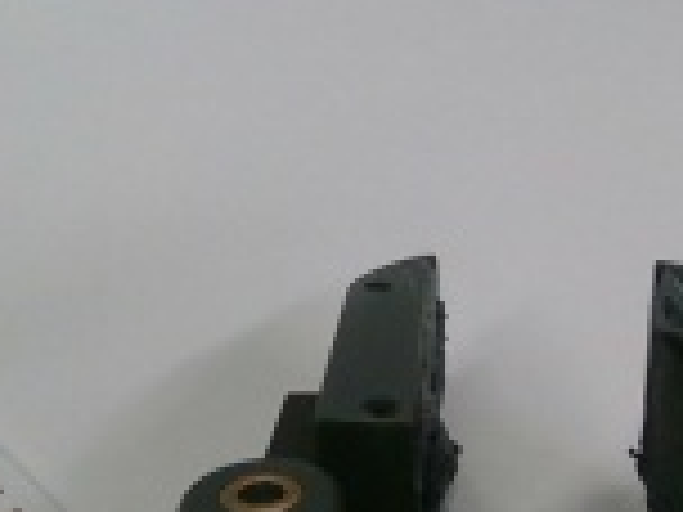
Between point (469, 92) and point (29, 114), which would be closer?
point (29, 114)

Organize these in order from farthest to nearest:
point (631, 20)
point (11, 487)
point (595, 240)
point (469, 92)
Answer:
point (631, 20) → point (469, 92) → point (595, 240) → point (11, 487)

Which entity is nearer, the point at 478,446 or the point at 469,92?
the point at 478,446

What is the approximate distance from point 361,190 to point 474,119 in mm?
31

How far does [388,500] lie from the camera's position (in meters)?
0.070

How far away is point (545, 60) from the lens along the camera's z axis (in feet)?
0.551

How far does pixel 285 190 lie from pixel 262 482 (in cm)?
5.7

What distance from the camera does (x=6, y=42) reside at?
134 mm

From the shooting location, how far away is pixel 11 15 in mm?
140

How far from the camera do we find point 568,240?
0.421ft

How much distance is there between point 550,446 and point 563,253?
3.5cm

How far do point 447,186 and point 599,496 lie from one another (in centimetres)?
5.1

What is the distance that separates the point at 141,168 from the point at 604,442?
61 mm

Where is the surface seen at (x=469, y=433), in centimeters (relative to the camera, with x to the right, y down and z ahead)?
(1.3, 1.8, 9.8)

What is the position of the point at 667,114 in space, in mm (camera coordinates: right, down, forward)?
(56, -24, 163)

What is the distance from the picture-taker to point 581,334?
4.42 inches

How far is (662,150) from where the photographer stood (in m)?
0.155

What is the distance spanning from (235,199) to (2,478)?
0.046 meters

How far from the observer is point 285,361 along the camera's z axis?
0.325 ft

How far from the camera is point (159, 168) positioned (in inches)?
4.67

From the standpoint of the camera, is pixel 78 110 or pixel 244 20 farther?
pixel 244 20

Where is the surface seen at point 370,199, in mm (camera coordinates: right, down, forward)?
(4, -7, 125)

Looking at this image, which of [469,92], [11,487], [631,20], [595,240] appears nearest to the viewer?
[11,487]
